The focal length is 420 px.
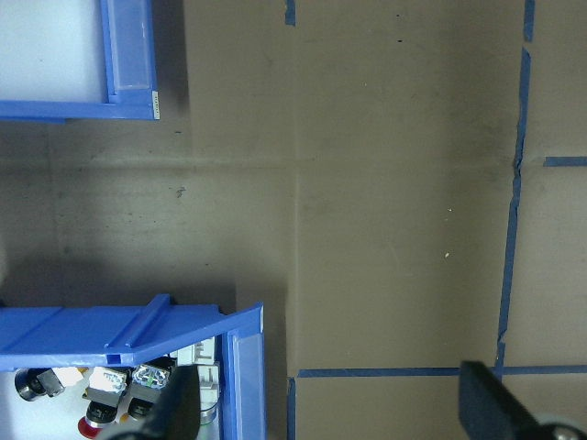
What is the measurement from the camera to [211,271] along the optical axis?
1.522 feet

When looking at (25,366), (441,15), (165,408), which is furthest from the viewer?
(441,15)

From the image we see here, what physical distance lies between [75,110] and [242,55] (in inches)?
6.50

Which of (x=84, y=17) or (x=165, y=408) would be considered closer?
(x=165, y=408)

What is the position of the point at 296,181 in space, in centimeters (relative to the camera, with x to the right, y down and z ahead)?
(-0.1, -4.0, 44.8)

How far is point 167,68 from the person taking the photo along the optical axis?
16.72 inches

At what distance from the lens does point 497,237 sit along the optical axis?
46.3 centimetres

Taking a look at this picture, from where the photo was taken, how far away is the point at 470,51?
1.402 feet

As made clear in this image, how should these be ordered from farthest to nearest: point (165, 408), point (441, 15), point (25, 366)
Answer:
1. point (441, 15)
2. point (25, 366)
3. point (165, 408)

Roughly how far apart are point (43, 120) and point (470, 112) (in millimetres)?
433

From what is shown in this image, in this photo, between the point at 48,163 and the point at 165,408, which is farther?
the point at 48,163

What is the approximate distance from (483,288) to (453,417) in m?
0.163

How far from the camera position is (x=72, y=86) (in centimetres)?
40.4

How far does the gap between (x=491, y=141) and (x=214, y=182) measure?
29.4 centimetres

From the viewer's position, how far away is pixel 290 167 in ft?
1.460

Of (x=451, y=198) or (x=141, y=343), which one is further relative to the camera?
(x=451, y=198)

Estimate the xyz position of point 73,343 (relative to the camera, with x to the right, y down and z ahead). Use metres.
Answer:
(-0.191, 0.106, 0.362)

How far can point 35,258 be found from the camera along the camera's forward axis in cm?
45.7

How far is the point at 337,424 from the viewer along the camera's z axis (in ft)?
1.645

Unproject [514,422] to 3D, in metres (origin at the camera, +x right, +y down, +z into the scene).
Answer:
(0.056, 0.052, 0.109)

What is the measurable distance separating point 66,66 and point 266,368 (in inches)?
14.80

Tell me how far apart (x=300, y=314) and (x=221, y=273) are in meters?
0.099

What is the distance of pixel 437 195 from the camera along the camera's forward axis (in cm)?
45.3
